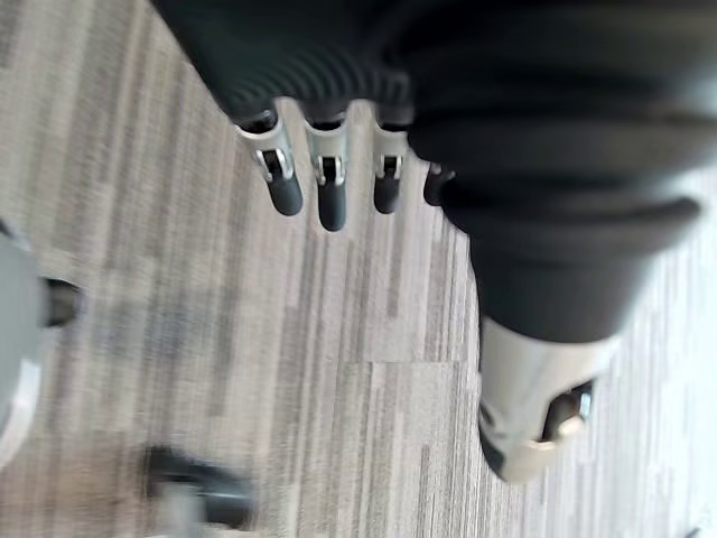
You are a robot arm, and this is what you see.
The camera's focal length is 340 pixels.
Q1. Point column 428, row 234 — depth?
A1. 0.738 m

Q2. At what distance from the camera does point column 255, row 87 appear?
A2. 0.080 m

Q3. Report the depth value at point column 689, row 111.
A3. 0.048 m

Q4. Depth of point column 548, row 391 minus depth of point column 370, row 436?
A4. -0.583 m

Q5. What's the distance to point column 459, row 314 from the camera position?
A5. 0.779 m

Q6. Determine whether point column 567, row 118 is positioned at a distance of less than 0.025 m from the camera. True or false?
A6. false

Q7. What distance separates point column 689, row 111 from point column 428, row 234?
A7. 0.699 m

